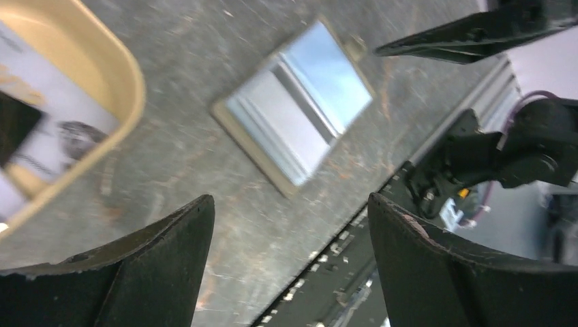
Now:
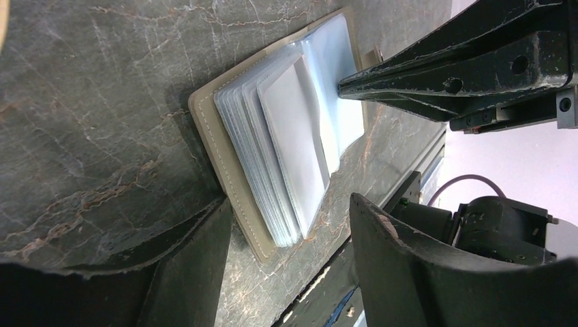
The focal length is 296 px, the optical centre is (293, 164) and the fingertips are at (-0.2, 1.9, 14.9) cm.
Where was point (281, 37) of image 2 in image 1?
[270, 49]
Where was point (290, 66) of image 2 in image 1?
[269, 74]
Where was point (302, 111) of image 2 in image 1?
[284, 95]
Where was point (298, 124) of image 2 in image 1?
[284, 104]
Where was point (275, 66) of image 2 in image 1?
[258, 77]
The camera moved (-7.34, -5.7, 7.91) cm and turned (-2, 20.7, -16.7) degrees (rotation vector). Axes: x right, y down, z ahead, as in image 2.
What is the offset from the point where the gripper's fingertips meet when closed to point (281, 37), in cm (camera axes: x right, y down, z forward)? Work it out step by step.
Same point in image 1: (270, 49)
Lens distortion: small
Without the rotation = (270, 49) rotated by (2, -20.7, 16.7) degrees = (196, 9)
Shift in x = 196 − 281 = -85 px
Pixels from centre = 196 − 293 = -97 px
Depth = (focal length × move right − pixels from centre × move ahead) / shift = (296 × (-7.34) − (-97) × 7.91) / (-85) = (-2172.64 − (-767.27)) / (-85) = -1405.37 / (-85) = 16.5 cm
Right of the camera = (x − centre x) × depth / focal length = (281 − 293) × 16.5 / 296 = -0.7 cm
Down from the camera = (y − centre y) × depth / focal length = (37 − 164) × 16.5 / 296 = -7.1 cm
Offset = (right, down, depth) − fingertips = (-0.7, -7.1, 16.5) − (-0.2, 1.9, 14.9) = (-0.5, -9.0, 1.6) cm
Between the fingers? no
